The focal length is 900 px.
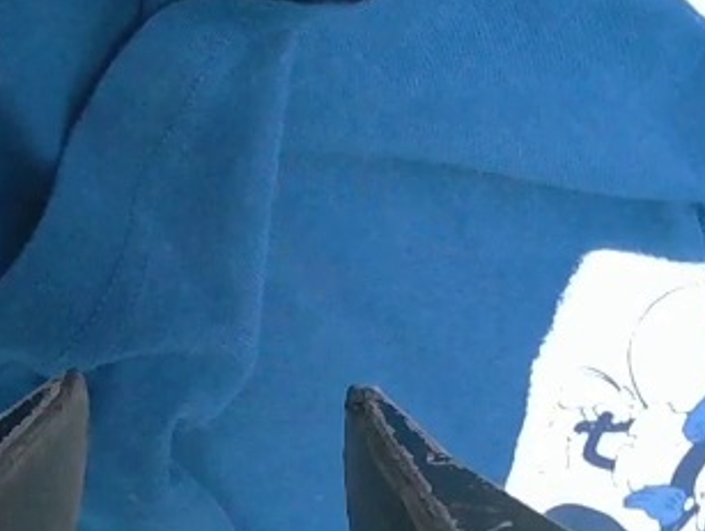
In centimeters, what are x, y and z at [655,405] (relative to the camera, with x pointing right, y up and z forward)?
(12.7, -6.0, 39.6)

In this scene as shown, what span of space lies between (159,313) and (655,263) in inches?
8.79

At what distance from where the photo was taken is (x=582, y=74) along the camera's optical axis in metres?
0.28

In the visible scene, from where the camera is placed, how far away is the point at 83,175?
0.18 metres

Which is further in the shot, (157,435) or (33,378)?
(157,435)

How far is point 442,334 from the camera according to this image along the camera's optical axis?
0.953 ft

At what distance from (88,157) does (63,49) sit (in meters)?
0.02

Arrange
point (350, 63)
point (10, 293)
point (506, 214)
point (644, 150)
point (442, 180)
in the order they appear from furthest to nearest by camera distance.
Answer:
1. point (644, 150)
2. point (506, 214)
3. point (442, 180)
4. point (350, 63)
5. point (10, 293)

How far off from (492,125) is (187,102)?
0.11 metres

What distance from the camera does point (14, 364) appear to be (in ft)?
0.60

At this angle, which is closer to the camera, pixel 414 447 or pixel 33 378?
pixel 414 447

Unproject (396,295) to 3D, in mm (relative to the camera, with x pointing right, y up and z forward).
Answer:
(12, -9, 270)

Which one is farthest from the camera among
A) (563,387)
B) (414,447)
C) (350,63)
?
(563,387)

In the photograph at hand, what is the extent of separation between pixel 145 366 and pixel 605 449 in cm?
24.6

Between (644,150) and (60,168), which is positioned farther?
(644,150)

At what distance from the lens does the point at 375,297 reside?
266mm

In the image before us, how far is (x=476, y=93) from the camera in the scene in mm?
260

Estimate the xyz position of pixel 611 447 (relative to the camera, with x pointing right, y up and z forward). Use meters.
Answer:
(0.108, -0.077, 0.389)

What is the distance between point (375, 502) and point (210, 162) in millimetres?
103

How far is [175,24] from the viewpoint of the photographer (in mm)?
192

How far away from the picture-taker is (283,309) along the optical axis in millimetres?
245

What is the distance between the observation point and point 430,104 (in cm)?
25.1

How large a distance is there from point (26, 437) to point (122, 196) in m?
0.09
